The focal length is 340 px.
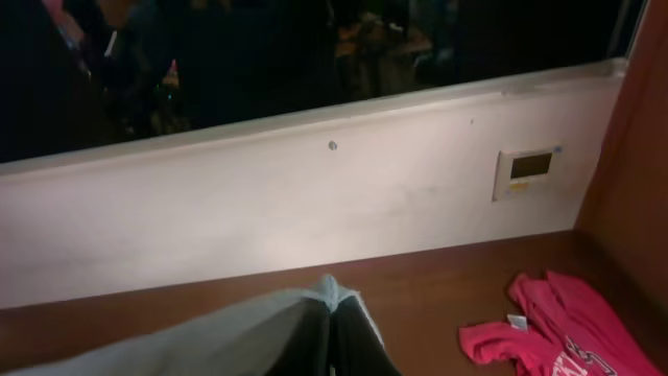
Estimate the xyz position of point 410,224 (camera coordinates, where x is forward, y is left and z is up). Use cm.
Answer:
(80.2, -18.9, -8.8)

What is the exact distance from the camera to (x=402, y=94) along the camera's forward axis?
0.674m

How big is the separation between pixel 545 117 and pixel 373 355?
0.750 metres

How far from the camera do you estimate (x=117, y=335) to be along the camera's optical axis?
2.571ft

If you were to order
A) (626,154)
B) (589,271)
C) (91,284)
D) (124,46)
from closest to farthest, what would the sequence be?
1. (124,46)
2. (626,154)
3. (589,271)
4. (91,284)

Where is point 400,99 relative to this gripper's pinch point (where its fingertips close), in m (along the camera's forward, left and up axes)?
(0.556, -0.133, 0.202)

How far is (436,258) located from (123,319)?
779 millimetres

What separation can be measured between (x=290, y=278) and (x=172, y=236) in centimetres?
29.8

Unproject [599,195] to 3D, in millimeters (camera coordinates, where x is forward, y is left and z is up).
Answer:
(752, -603, -20)

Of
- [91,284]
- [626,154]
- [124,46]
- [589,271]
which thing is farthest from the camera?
[91,284]

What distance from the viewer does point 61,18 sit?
22.92 inches

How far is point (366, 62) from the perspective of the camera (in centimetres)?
64.6

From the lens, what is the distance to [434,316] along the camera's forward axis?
698 millimetres

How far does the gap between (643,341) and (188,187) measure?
907mm

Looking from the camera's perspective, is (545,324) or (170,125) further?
(170,125)

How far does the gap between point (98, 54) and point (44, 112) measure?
0.183 metres

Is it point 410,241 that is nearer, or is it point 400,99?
point 400,99

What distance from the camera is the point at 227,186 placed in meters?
0.719

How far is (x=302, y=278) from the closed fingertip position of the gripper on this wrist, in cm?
77.1

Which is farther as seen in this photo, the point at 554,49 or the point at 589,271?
the point at 589,271

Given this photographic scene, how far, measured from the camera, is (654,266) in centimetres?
64.1

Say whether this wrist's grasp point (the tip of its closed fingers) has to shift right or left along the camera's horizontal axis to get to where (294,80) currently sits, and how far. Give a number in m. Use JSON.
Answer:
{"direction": "left", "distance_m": 0.070}

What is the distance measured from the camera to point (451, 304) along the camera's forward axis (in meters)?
0.715

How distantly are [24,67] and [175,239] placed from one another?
437 mm

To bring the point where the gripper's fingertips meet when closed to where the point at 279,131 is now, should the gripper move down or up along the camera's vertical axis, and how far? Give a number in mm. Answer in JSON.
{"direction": "up", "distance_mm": 142}

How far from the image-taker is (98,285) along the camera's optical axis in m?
0.878

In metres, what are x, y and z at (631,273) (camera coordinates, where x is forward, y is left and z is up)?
(0.696, -0.625, -0.179)
